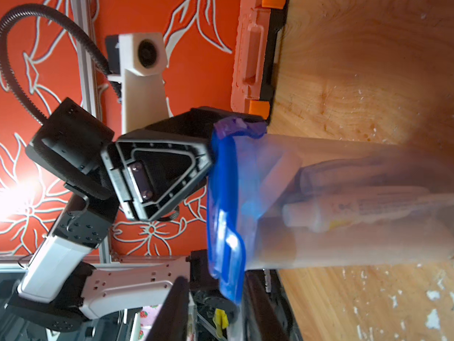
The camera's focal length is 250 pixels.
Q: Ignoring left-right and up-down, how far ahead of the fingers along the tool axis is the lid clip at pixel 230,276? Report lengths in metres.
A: 0.023 metres
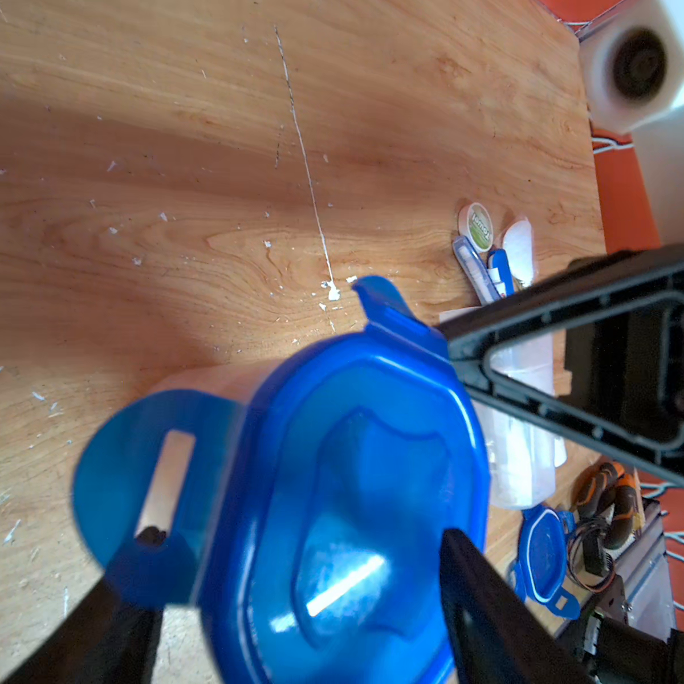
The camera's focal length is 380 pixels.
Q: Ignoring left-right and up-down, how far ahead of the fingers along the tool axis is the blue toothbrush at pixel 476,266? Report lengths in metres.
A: 0.278 metres
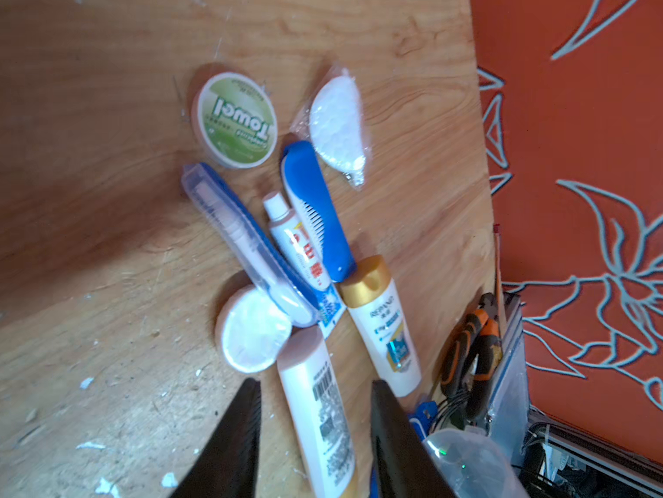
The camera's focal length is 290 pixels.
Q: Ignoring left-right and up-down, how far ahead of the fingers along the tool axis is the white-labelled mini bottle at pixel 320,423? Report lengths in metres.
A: 0.046 metres
